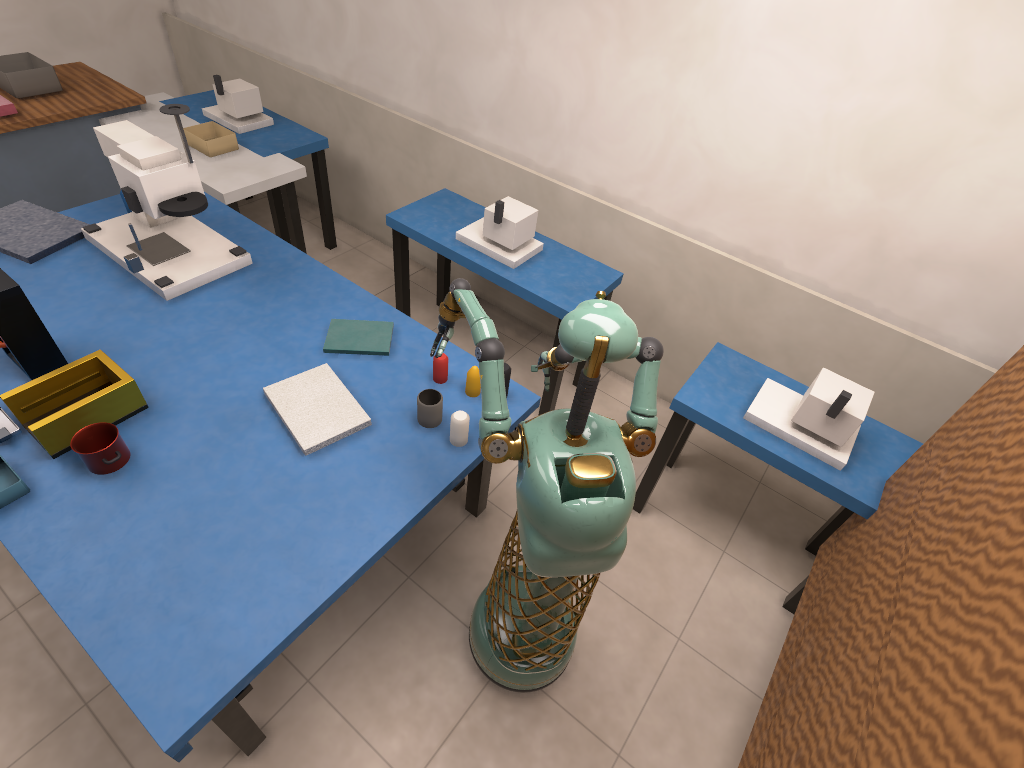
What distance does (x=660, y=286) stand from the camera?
2792 millimetres

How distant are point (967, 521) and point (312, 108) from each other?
4.02 m

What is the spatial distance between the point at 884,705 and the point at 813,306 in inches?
67.52

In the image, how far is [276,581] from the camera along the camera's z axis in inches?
56.61

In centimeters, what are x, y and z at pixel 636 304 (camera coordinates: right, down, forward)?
(66.2, -42.3, 293.8)

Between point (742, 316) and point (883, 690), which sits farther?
point (742, 316)

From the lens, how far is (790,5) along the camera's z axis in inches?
78.23

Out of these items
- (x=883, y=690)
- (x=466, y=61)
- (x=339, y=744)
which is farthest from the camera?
(x=466, y=61)

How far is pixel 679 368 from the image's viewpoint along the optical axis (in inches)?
117.59

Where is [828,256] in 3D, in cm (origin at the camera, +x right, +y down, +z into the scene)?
(134.5, -54.2, 234.7)

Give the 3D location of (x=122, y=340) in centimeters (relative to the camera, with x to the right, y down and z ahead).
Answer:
(-140.0, -15.6, 198.5)

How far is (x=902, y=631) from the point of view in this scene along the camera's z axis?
3.911 feet

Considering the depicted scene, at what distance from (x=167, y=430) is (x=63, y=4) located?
3.85 m

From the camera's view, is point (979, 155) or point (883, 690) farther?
point (979, 155)

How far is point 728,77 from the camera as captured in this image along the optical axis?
222.4 centimetres

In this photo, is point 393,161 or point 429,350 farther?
point 393,161

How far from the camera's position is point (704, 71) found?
2.26 m

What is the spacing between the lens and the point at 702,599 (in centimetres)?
234.0

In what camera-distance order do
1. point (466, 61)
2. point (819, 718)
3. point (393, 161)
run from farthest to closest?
point (393, 161) > point (466, 61) > point (819, 718)

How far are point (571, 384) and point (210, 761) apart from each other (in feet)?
7.44

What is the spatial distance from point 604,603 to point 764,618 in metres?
0.68

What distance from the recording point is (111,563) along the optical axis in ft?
4.67

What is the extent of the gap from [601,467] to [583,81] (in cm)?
211.3
